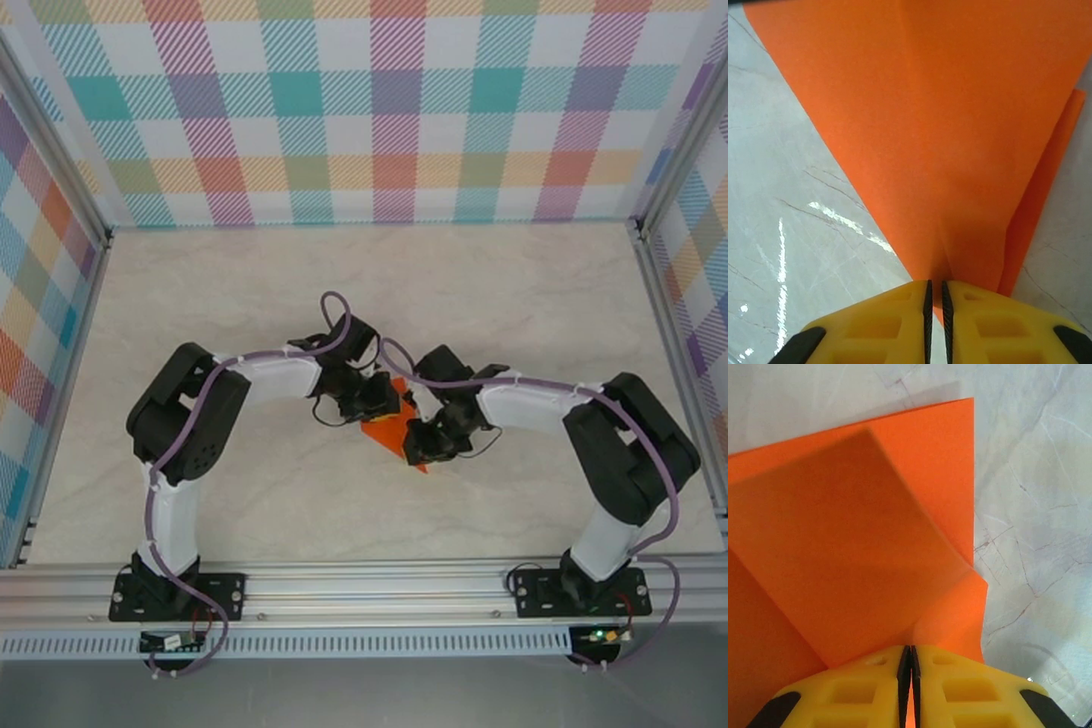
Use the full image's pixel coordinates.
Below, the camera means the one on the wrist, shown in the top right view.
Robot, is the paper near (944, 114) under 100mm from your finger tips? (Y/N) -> Y.
